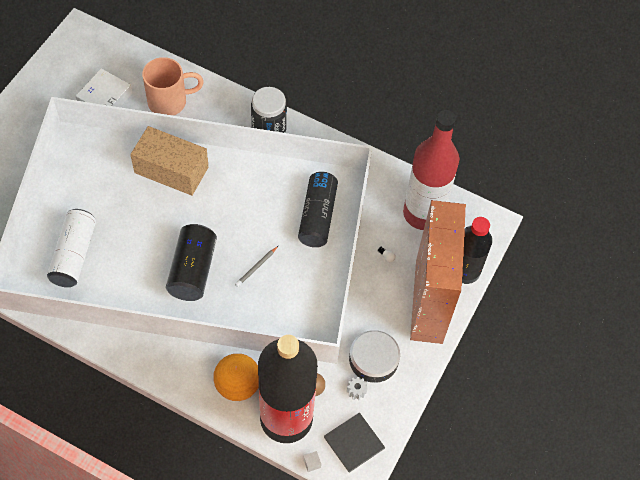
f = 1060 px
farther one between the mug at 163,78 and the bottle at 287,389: The mug
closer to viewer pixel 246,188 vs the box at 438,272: The box at 438,272
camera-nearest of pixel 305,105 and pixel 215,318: Pixel 215,318
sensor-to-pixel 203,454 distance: 8 feet
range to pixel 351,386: 6 feet
